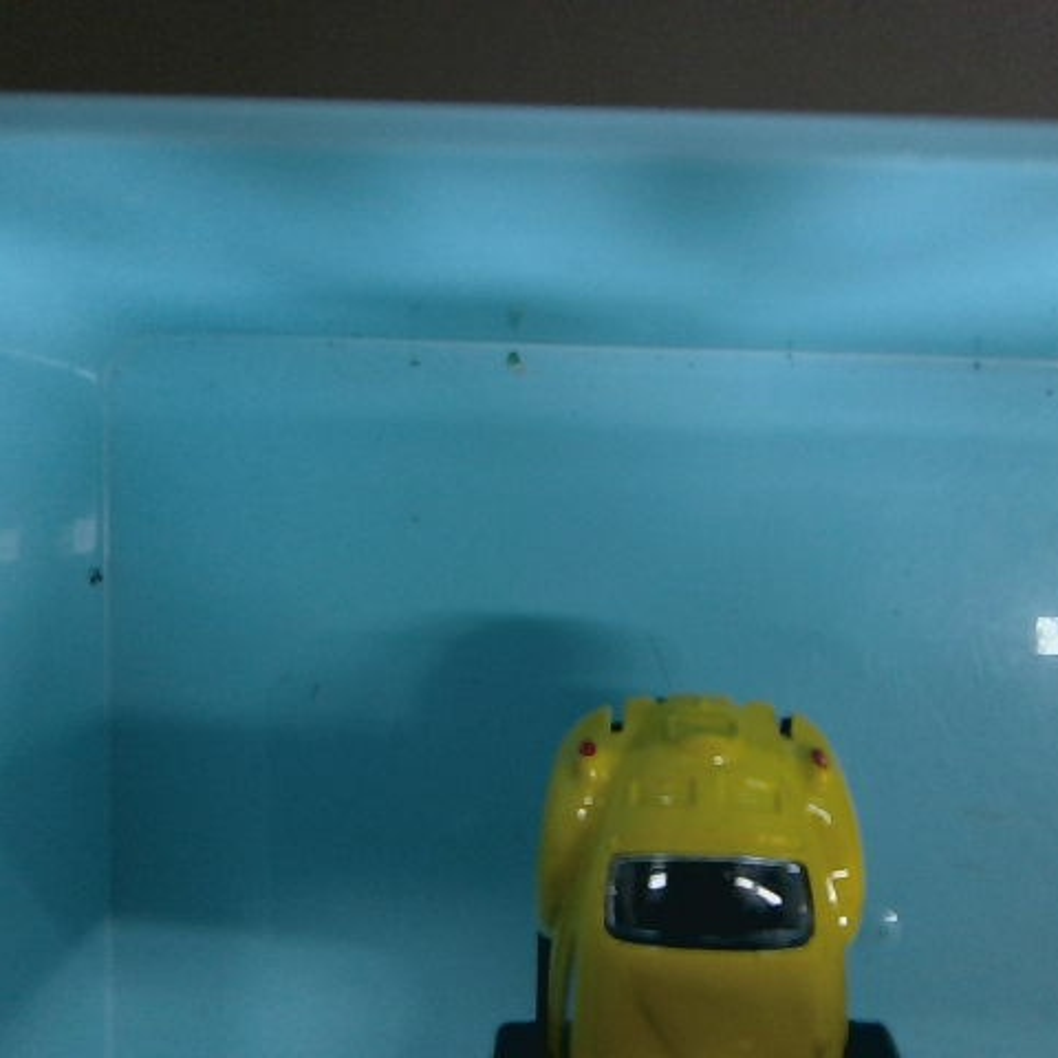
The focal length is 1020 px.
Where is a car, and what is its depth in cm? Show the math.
Position in the image: (702, 880)
Endpoints: (538, 876), (862, 876)
Apparent span = 862 - 538 = 324 px
Physical span ≈ 4.2 cm
Distance = focal length · physical span / apparent span = 1020 · 4.2 / 324 = 13.2 cm
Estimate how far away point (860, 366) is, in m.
0.190
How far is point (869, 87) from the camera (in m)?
0.188
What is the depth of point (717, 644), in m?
0.194
